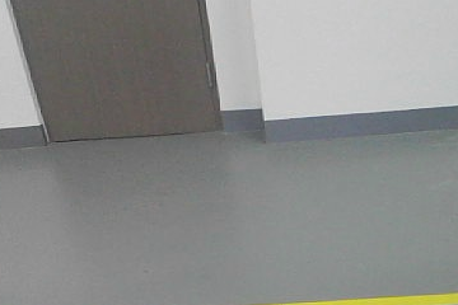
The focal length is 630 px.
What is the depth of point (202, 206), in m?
2.387
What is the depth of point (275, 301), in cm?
175.6
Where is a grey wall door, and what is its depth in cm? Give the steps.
Location: (110, 48)
Edge pixels: (24, 50), (209, 38)
Size in the image = √((209 − 24)² + (50 − 38)²) = 185 px
Physical size ≈ 89.6 cm
Depth = focal length × physical size / size in the image = 630 × 89.6 / 185 = 305.1 cm
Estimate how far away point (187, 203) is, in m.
2.413
